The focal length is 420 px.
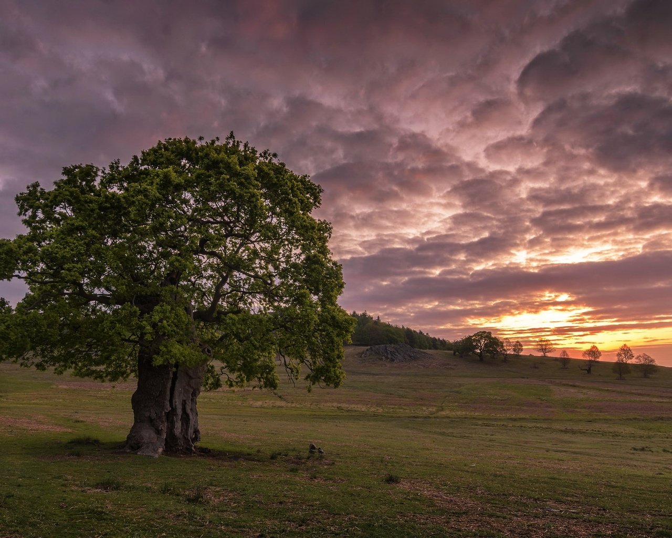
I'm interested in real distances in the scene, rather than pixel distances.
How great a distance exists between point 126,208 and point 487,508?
22184 millimetres

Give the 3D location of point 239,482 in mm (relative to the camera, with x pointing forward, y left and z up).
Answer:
(18609, 4307, -9542)

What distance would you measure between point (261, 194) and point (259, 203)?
1.12 m

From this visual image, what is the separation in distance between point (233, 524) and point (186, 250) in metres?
14.3

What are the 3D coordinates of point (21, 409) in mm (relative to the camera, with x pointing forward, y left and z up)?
(47375, 35825, -15925)

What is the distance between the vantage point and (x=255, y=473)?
21031 mm

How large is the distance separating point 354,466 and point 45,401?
58500 millimetres

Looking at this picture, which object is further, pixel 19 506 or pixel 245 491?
pixel 245 491

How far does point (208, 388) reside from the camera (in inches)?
1252

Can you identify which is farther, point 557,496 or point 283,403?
point 283,403

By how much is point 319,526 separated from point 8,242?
19.5 metres

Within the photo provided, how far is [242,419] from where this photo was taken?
52.2m

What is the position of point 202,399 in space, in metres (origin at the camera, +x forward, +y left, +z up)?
(77.88, 25.00, -24.41)

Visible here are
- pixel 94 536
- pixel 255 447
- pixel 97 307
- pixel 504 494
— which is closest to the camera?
pixel 94 536

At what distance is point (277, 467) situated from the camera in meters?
22.8

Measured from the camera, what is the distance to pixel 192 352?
2180 cm

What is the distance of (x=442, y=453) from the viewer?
32.5 metres

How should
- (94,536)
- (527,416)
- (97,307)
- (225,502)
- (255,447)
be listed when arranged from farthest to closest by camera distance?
(527,416)
(255,447)
(97,307)
(225,502)
(94,536)

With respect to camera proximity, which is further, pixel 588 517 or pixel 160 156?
pixel 160 156

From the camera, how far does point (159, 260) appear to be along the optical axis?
23.4 m

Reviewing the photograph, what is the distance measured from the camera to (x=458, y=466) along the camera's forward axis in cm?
2611

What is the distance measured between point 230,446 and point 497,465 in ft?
60.9

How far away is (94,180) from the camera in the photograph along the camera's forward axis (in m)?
26.2
